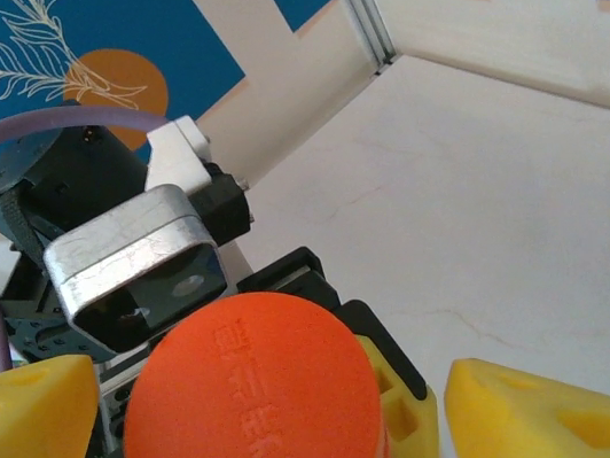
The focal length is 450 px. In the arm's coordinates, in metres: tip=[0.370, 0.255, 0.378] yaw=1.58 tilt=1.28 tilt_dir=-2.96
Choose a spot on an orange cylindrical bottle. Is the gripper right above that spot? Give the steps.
Orange cylindrical bottle: pixel (256, 397)
Spot straight below the gripper: (271, 378)
Error right in the picture ≈ 0.002 m
Error up in the picture ≈ -0.007 m
Picture right, in the arm's axes = (cos(yaw), sin(yaw)) = (cos(1.58), sin(1.58)) = (-0.009, 1.000)
Picture up, in the arm's axes = (-sin(yaw), cos(yaw)) = (-1.000, -0.009)
Move = error right × picture right + error up × picture up = 0.002 × (-0.009, 1.000) + (-0.007) × (-1.000, -0.009) = (0.007, 0.002) m
Target = tip + move = (0.370, 0.255) + (0.007, 0.002) = (0.377, 0.257) m
Length of the move = √(0.007² + 0.002²) = 0.007 m
Lined up (within 0.02 m)? 0.007 < 0.02, so yes
